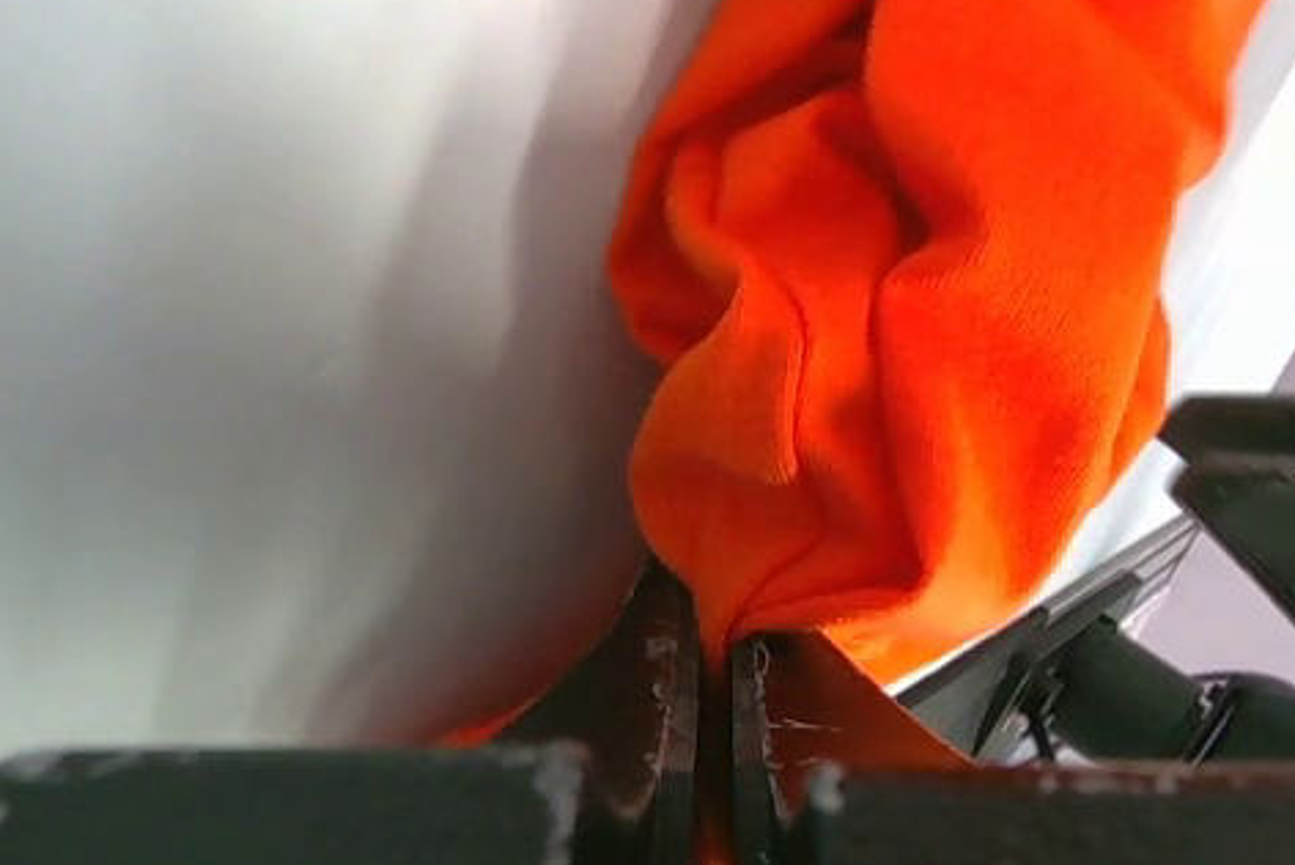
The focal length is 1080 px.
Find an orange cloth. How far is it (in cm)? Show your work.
Location: (915, 286)
Edges: (686, 66), (1166, 247)
Apparent size = √((1166 - 686)² + (247 - 66)²) = 513 px
Physical size ≈ 5.5 cm
Distance = focal length × physical size / apparent size = 1080 × 5.5 / 513 = 11.6 cm
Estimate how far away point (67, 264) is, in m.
0.08
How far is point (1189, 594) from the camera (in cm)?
80.8
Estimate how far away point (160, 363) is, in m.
0.09
